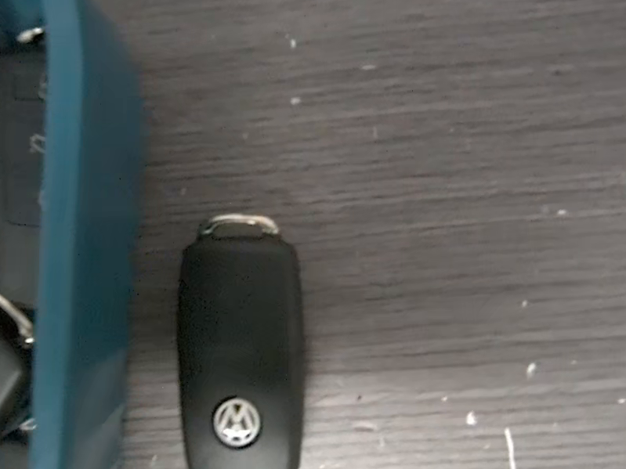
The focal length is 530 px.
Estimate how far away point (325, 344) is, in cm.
15.4
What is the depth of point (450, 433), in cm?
15.4
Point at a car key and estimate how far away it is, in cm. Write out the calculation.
Position in the image: (239, 351)
Edge pixels: (178, 350), (305, 350)
Apparent span = 305 - 178 = 127 px
Actual span ≈ 3.4 cm
Depth = focal length × actual span / apparent span = 530 × 3.4 / 127 = 14.2 cm
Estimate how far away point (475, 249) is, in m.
0.15
